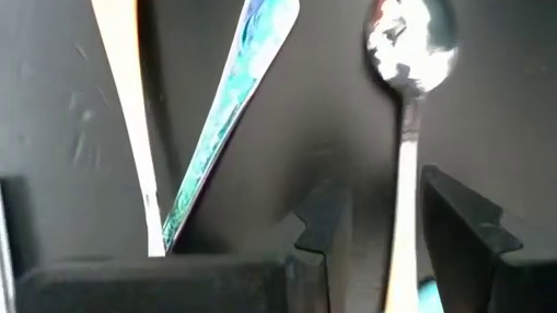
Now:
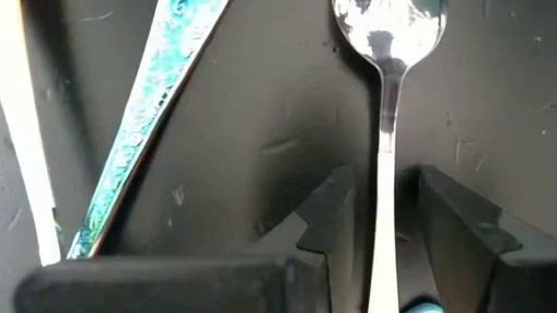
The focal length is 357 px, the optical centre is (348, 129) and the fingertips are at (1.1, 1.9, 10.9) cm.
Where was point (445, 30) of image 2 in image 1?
[459, 59]
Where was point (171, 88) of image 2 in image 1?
[242, 102]
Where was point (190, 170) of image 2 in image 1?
[252, 165]
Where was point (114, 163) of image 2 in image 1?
[197, 159]
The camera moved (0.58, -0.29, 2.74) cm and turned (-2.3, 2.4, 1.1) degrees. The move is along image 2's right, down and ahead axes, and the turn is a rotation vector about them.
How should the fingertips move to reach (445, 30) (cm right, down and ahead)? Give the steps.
Match in image 1: (459, 59)
Lens distortion: small
Corrected for the turn = (459, 59) rotated by (2.3, -2.4, -1.1) degrees = (442, 43)
Parallax in y = 43 - 30 = 13 px
Pixels from centre = 43 - 129 = -86 px
Depth = (focal length * move down - pixels from centre * move ahead) / parallax = (357 * (-0.29) - (-86) * 2.74) / 13 = (-103.53 - (-235.64)) / 13 = 132.11 / 13 = 10.2 cm
Right of the camera = (x - centre x) * depth / focal length = (445 - 348) * 10.2 / 357 = 2.8 cm
Down from the camera = (y - centre y) * depth / focal length = (30 - 129) * 10.2 / 357 = -2.8 cm
Offset = (right, down, depth) - fingertips = (2.8, -2.8, 10.2) - (1.1, 1.9, 10.9) = (1.7, -4.7, -0.7) cm
Between the fingers? no
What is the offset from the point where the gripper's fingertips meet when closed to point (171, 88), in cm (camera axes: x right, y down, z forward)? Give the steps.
Match in image 1: (242, 102)
Lens distortion: small
Corrected for the turn = (242, 102) rotated by (2.3, -2.4, -1.1) degrees = (224, 89)
Parallax in x = 224 - 171 = 53 px
Pixels from centre = 224 - 348 = -124 px
Depth = (focal length * move right - pixels from centre * move ahead) / parallax = (357 * 0.58 - (-124) * 2.74) / 53 = (207.06 - (-339.76)) / 53 = 546.82 / 53 = 10.3 cm
Right of the camera = (x - centre x) * depth / focal length = (171 - 348) * 10.3 / 357 = -5.1 cm
Down from the camera = (y - centre y) * depth / focal length = (88 - 129) * 10.3 / 357 = -1.2 cm
Offset = (right, down, depth) - fingertips = (-5.1, -1.2, 10.3) - (1.1, 1.9, 10.9) = (-6.2, -3.1, -0.6) cm
Between the fingers? no
